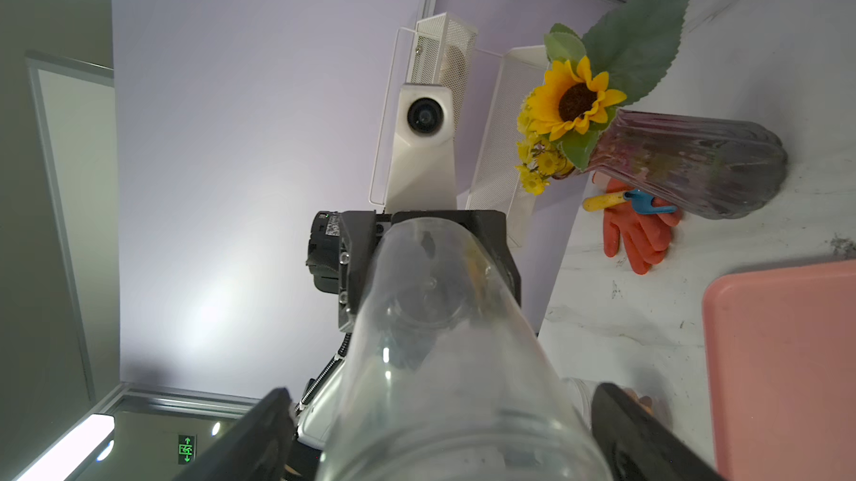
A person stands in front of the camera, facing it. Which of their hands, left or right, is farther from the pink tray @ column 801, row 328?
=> right
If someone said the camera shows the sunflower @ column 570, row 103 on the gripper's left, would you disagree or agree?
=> disagree
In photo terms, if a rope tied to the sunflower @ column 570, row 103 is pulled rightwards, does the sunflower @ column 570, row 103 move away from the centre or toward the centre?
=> away from the centre
